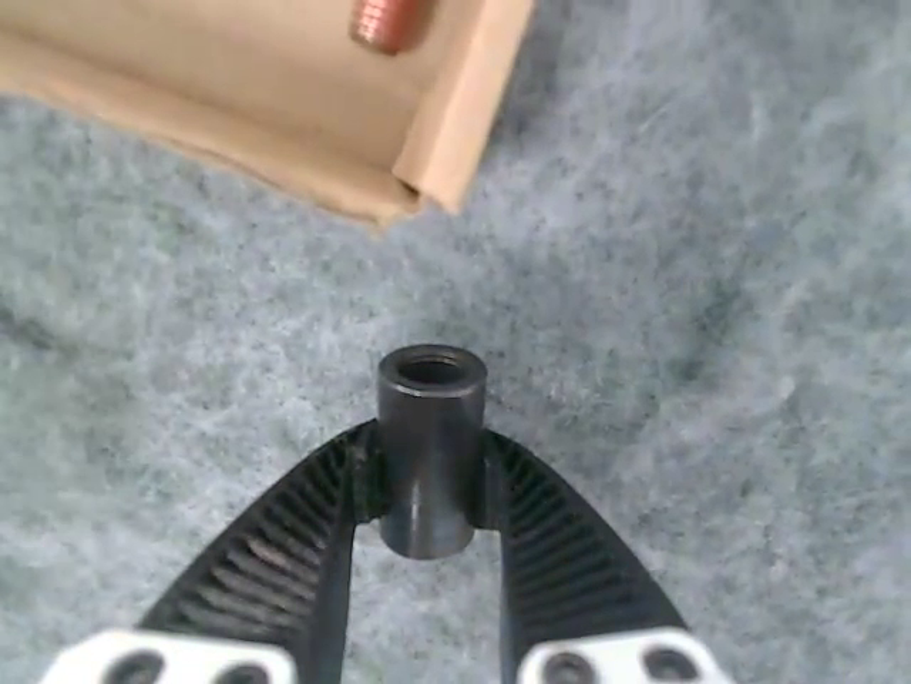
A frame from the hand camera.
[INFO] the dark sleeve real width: 0.017m
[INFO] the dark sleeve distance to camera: 0.104m
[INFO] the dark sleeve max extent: 0.038m
